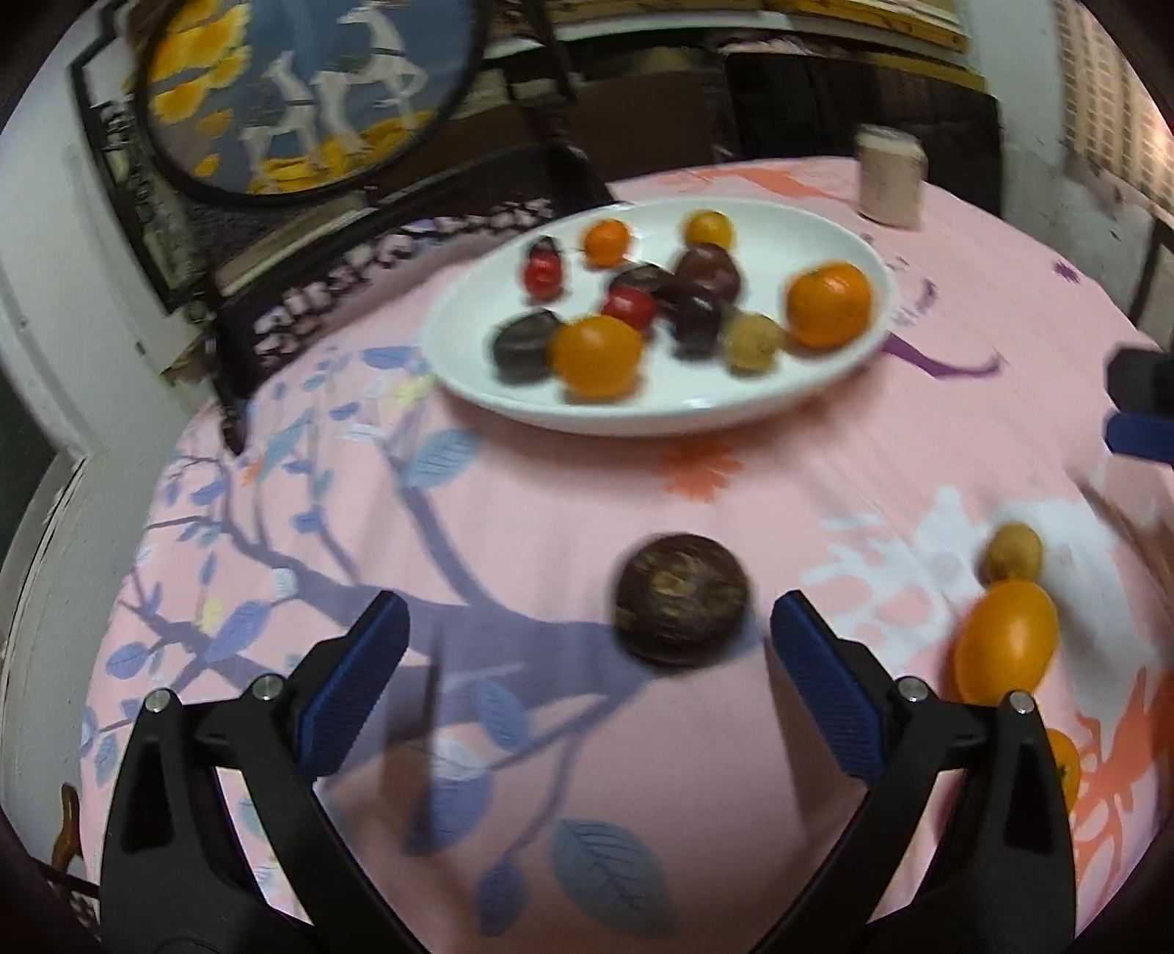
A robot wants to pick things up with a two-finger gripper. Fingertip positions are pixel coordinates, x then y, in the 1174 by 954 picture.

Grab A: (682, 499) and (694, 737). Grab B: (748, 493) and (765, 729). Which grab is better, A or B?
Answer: A

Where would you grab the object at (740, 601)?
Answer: [[580, 612], [783, 596]]

